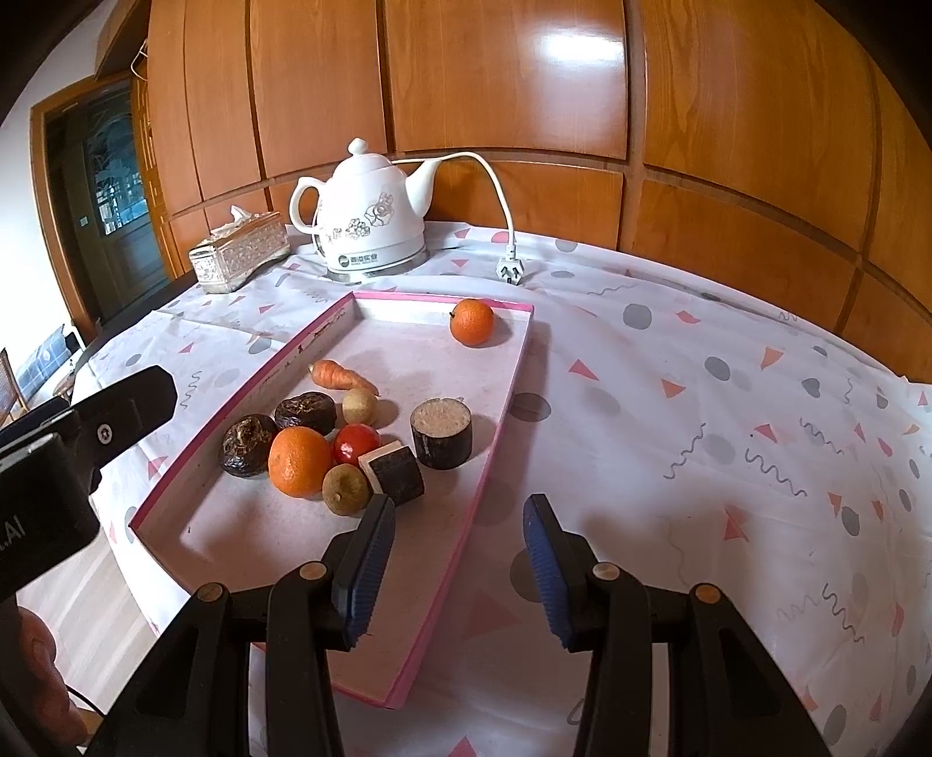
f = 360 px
[request] Depth from the camera, the small potato as reference: is the silver tissue box seen at (239, 251) farther or closer? Return JSON.
[reply] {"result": "farther"}
[request] Picture the camera frozen in place: which way must the silver tissue box seen at (239, 251) move to reach the horizontal centre of the image? Return JSON.
[reply] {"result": "right"}
[request] If the carrot were pushed to the brown kiwi-like fruit seen at (346, 489), would it move closer to the viewer or farther from the viewer? Return JSON.
[reply] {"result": "closer"}
[request] Camera-relative depth: does the white electric kettle move closer or farther to get to the small potato? Return JSON.
[reply] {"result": "closer"}
[request] To put the small orange seen at (472, 322) where the silver tissue box seen at (239, 251) is, should it go right or left in the photo? Return JSON.
[reply] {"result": "left"}
